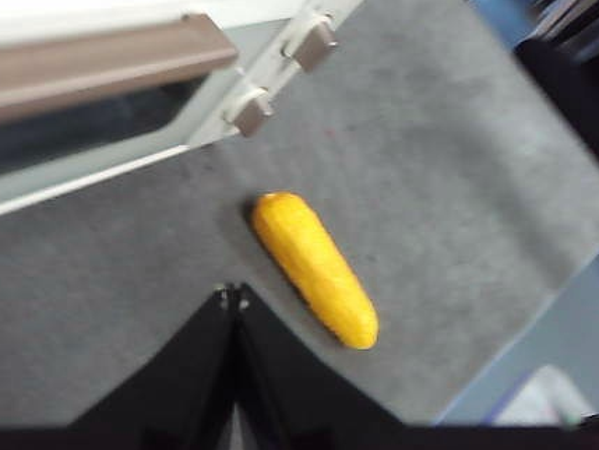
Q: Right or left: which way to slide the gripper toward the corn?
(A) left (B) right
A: B
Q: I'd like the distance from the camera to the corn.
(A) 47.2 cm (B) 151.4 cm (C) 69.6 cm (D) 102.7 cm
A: A
